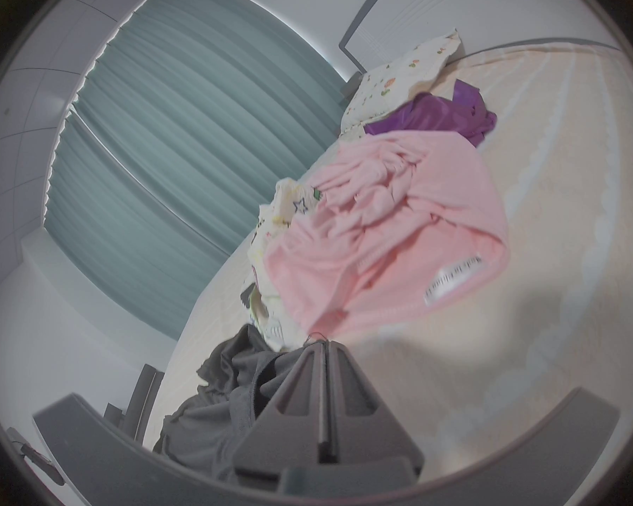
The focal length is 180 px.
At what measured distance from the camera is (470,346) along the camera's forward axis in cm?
7.6

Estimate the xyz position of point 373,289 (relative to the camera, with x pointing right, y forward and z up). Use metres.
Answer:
(0.045, 0.140, -0.029)

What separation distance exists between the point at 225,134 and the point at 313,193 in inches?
53.83

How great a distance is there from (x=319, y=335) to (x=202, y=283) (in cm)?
192.1

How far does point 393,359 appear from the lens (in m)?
0.11

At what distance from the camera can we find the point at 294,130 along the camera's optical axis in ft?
4.03

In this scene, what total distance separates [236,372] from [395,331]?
21.7cm

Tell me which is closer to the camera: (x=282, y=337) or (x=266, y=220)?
(x=282, y=337)

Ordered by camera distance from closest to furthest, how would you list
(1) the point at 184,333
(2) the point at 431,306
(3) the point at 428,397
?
(3) the point at 428,397
(2) the point at 431,306
(1) the point at 184,333

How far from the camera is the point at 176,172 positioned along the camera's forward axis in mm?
1167

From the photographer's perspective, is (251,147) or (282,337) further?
(251,147)

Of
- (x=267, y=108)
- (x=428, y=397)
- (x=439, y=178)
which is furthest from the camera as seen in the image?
(x=267, y=108)

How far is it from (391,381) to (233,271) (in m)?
0.74

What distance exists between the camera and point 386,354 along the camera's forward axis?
0.11 metres

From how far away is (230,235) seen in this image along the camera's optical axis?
149.7 cm

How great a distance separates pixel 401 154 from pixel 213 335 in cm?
53.8

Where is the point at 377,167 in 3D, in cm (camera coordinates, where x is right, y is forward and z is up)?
(6.4, 17.5, 9.0)

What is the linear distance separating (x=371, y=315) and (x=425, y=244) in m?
0.07

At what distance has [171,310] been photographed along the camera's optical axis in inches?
68.86

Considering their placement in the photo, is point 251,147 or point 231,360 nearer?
point 231,360

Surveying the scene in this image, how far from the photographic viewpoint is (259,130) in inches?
46.19

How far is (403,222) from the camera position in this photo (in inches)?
5.95

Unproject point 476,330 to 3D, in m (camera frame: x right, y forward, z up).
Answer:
(0.092, 0.079, -0.045)
